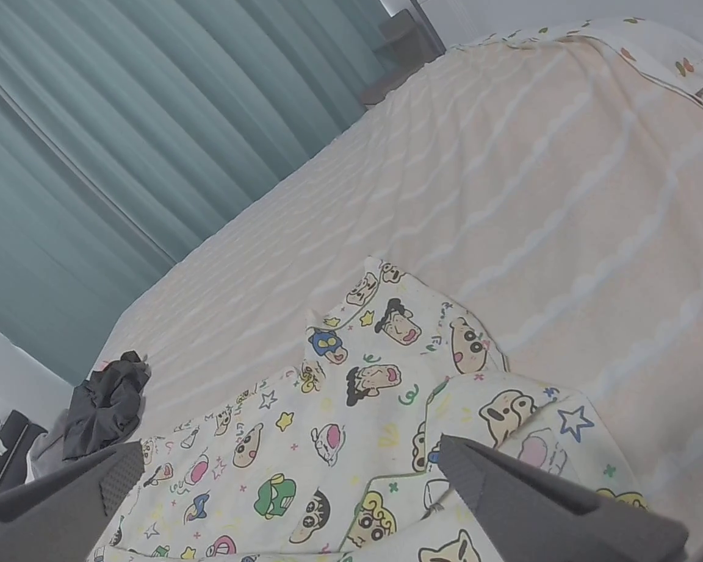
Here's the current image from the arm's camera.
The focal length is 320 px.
<question>Do you think the point at x=431, y=242 or the point at x=507, y=246 is closer to the camera?</question>
<answer>The point at x=507, y=246</answer>
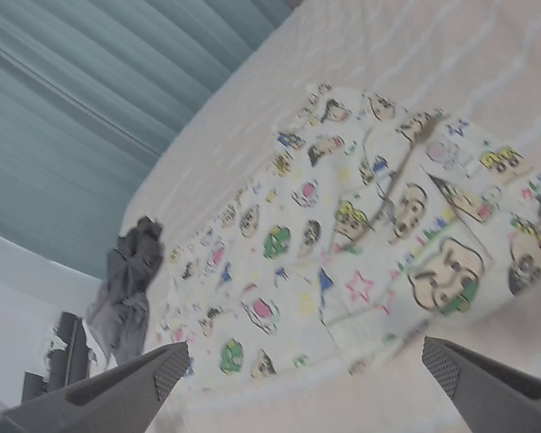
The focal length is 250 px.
<question>Do you think the point at x=389, y=95 or the point at x=142, y=193 is closer to the camera?</question>
<answer>The point at x=389, y=95</answer>
